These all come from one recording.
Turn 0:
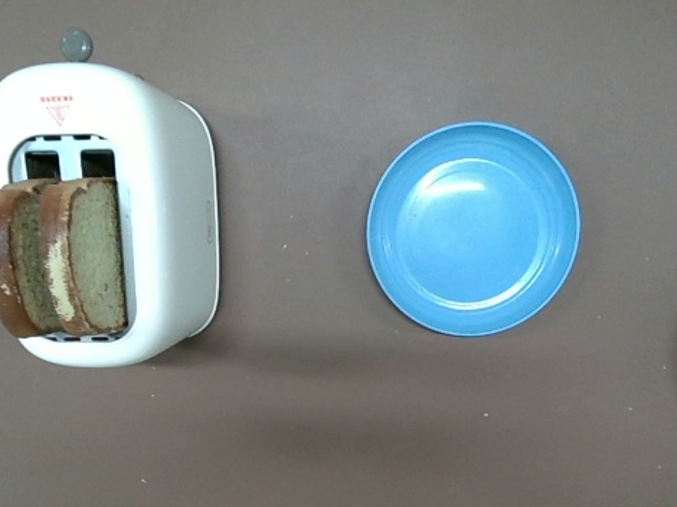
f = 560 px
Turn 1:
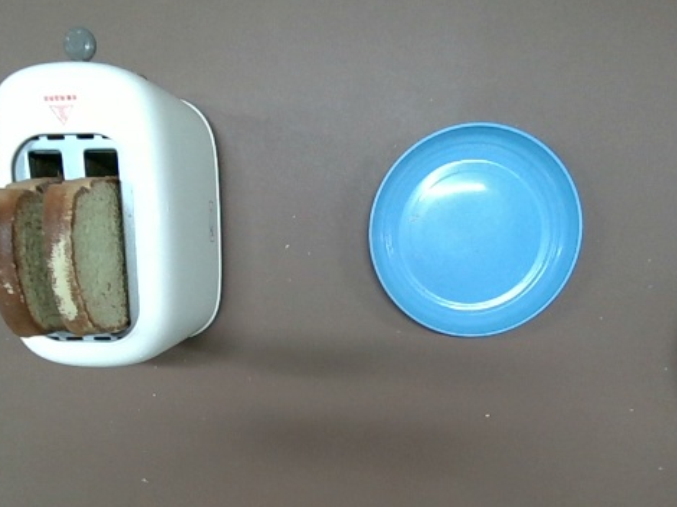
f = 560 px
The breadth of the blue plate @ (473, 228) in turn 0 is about 19.8 cm.
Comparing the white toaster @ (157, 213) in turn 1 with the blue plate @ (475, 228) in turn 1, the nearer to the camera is the white toaster.
